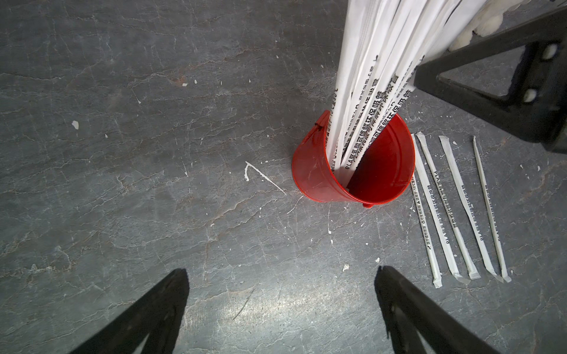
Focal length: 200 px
The spot at (418, 51) lies at roughly 138 mm from the camera.
From the viewpoint, the spot at (436, 239) is farther than the spot at (177, 237) by approximately 78 mm.
The depth of the spot at (392, 203) exceeds that of the spot at (164, 319) by 228 mm.
The distance between the lens and the spot at (272, 199) is 270 mm.
The spot at (92, 232) lies at roughly 222 mm from the camera.
The direct distance between the spot at (164, 319) and the spot at (418, 51) works out to 204 mm.
